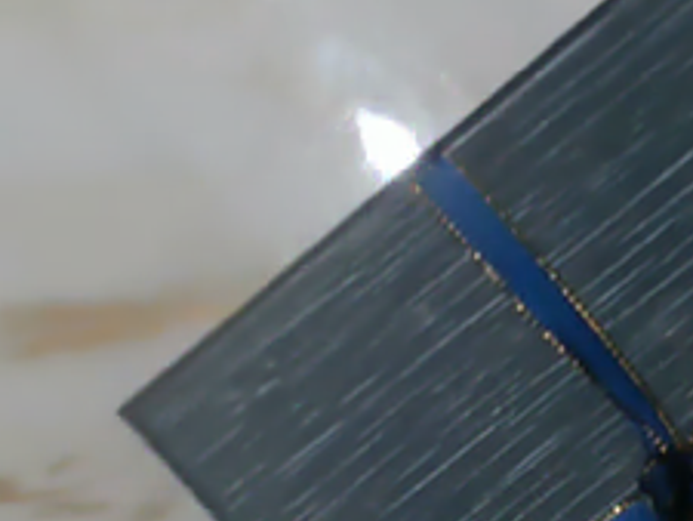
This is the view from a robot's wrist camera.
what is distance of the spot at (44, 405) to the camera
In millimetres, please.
Close to 352 mm.

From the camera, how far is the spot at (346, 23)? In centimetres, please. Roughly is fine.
Maybe 34 cm.

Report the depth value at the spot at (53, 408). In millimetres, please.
Depth: 352 mm.

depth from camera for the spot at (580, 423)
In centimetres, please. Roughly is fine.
Maybe 26 cm.

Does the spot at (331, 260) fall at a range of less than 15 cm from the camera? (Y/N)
N

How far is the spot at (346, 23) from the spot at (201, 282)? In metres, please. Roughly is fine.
Around 0.07 m.

